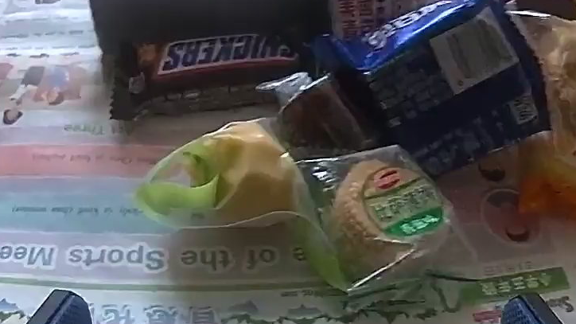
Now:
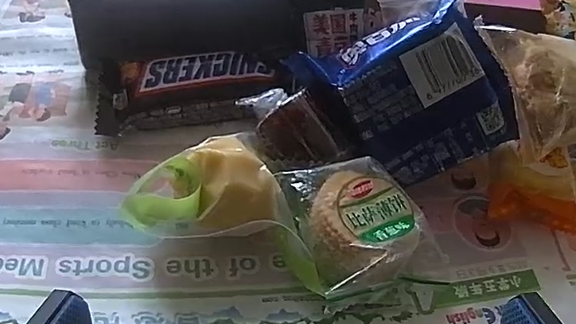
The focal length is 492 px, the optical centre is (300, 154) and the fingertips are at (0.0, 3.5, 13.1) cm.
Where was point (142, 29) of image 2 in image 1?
[160, 10]
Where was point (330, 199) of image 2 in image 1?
[355, 190]
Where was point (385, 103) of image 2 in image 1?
[413, 89]
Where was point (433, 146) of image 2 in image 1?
[462, 136]
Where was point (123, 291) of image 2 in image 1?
[136, 283]
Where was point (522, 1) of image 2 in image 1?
out of view
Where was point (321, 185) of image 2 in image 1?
[346, 175]
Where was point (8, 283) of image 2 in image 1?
[16, 273]
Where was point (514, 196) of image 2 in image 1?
[545, 189]
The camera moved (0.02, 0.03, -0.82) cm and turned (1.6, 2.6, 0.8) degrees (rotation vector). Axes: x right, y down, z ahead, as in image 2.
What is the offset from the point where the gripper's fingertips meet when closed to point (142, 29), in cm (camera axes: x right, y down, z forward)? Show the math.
In image 1: (160, 10)
Lens distortion: too large to triangulate
Depth ≈ 19.9 cm
Right of the camera ≈ -6.8 cm
Down from the camera ≈ -5.3 cm
From the fingertips = (right, down, depth) - fingertips = (-6.8, -5.3, 19.9) - (0.0, 3.5, 13.1) = (-6.8, -8.8, 6.8) cm
Is that point where the fingertips would close? no
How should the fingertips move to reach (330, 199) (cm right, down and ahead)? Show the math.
In image 1: (355, 190)
Lens distortion: small
With the camera's turn undone = (355, 190) rotated by (-1.6, -2.6, -0.8) degrees = (333, 203)
Disparity in y = 203 - 199 = 4 px, too small to triangulate
Depth ≈ 15.4 cm
Right of the camera = (x - centre x) · depth / focal length = (330 - 300) · 15.4 / 492 = 0.9 cm
Down from the camera = (y - centre y) · depth / focal length = (199 - 154) · 15.4 / 492 = 1.4 cm
From the fingertips = (right, down, depth) - fingertips = (0.9, 1.4, 15.4) - (0.0, 3.5, 13.1) = (0.9, -2.1, 2.3) cm
Is that point where the fingertips would close? no
